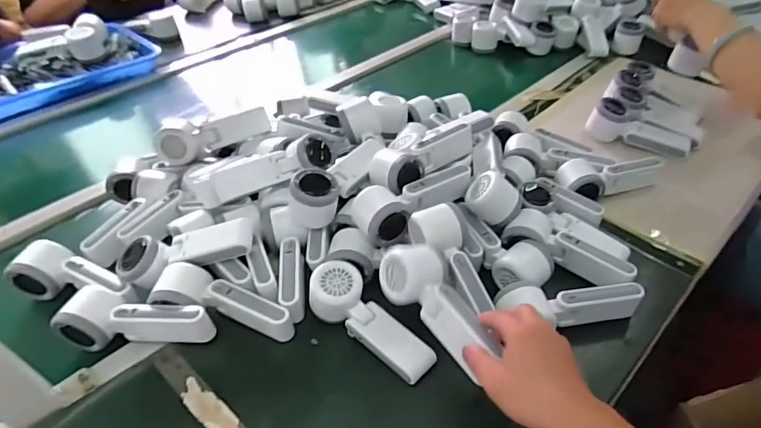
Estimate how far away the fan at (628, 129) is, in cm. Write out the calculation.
Opposite edges: (594, 108), (685, 156)
Real span: about 17.2 cm
Span in the image = sqrt((685 - 594)^2 + (156 - 108)^2) = 103 px
Focal length: about 470 px
Distance from the camera = focal length * real span / span in the image = 470 * 17.2 / 103 = 78.5 cm
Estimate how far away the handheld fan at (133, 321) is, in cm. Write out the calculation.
Opposite edges: (50, 322), (213, 322)
Real span: about 18.2 cm
Span in the image = 213 - 50 = 163 px
Distance from the camera = focal length * real span / span in the image = 470 * 18.2 / 163 = 52.5 cm
